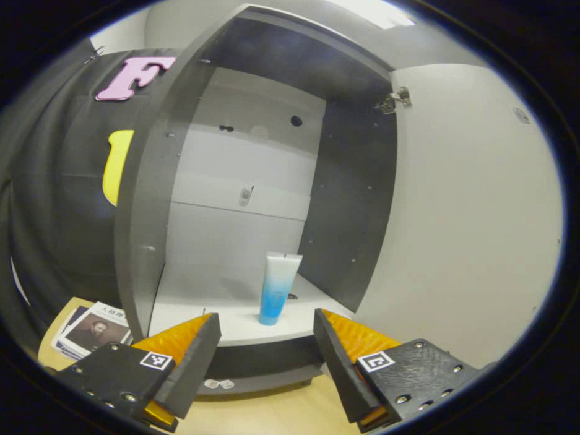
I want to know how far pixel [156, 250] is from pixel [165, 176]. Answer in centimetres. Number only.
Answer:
13.7
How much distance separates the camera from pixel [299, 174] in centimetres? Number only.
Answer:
53.7
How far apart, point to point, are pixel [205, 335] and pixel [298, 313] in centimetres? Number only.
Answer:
25.9
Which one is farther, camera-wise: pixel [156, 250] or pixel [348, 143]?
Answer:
pixel [348, 143]
